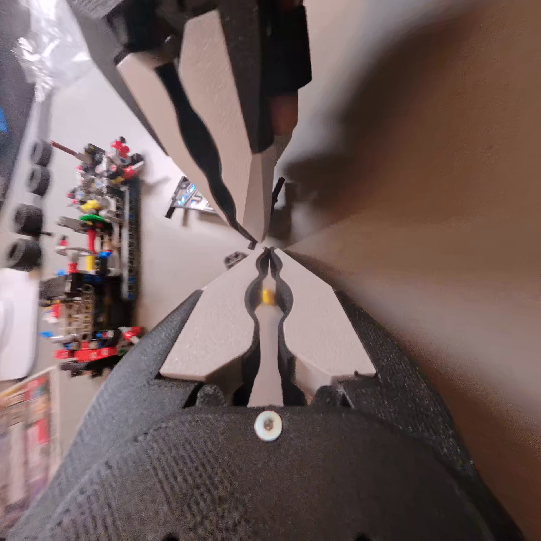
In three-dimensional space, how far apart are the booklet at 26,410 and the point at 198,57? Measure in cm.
roughly 42.0 cm

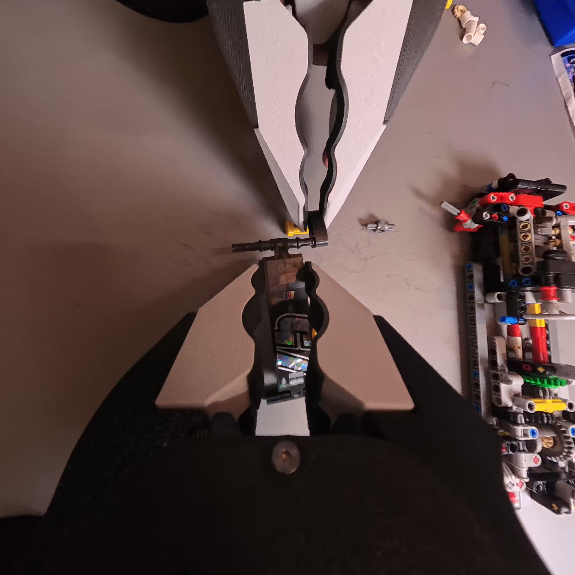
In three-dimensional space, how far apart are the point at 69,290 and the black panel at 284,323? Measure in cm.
roughly 13.5 cm

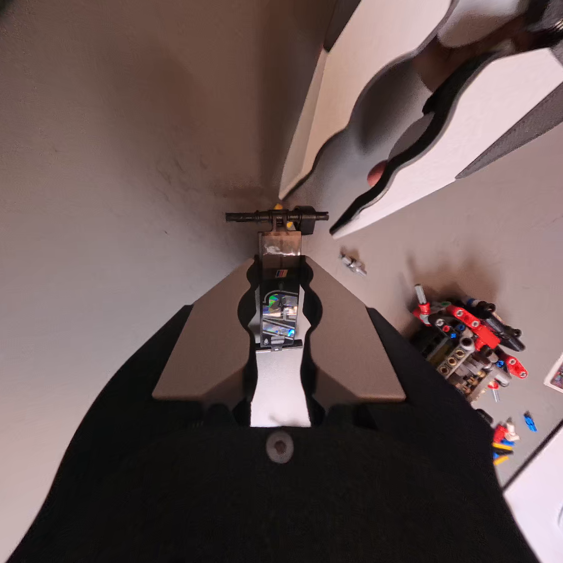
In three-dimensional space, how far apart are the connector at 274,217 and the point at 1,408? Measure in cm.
roughly 23.7 cm

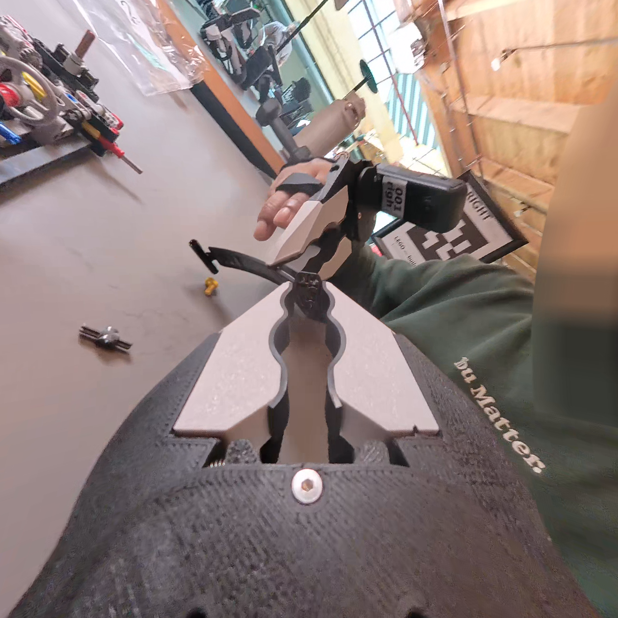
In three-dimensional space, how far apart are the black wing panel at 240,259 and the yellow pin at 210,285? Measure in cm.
roughly 4.2 cm

